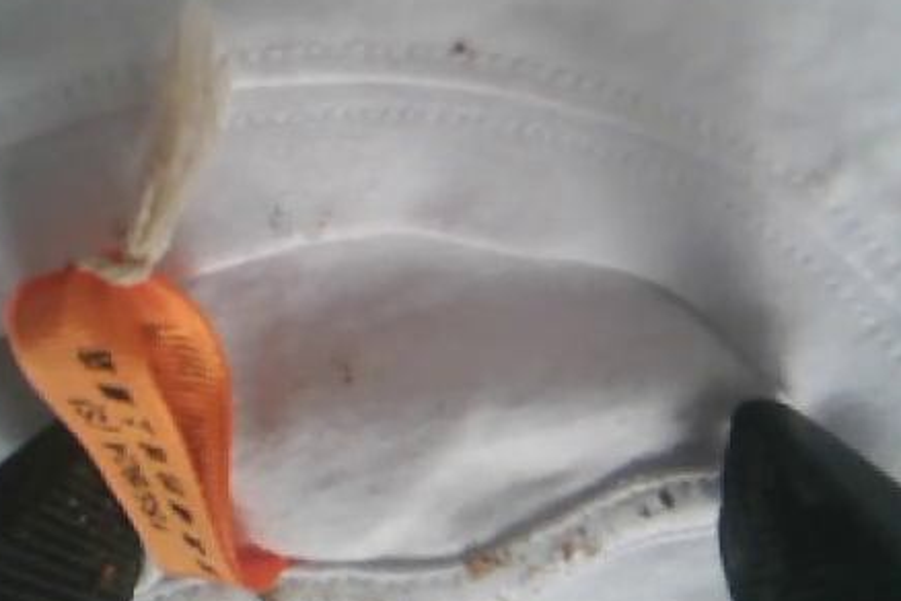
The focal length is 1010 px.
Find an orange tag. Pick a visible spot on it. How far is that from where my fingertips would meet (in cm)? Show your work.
Where the fingertips would meet: pixel (440, 476), depth ≈ 12.0 cm
Orange tag: pixel (126, 363), depth ≈ 9.2 cm
Ahead = object depth − fingertip depth = 9.2 − 12.0 = -2.8 cm
Right of the fingertips ≈ -2.9 cm
Down from the fingertips ≈ -1.8 cm
Distance = √(ahead² + right² + down²) = √((-2.8)² + (-2.9)² + (-1.8)²) = 4.4 cm
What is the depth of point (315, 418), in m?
0.11
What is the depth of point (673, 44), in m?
0.09
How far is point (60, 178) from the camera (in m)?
0.09
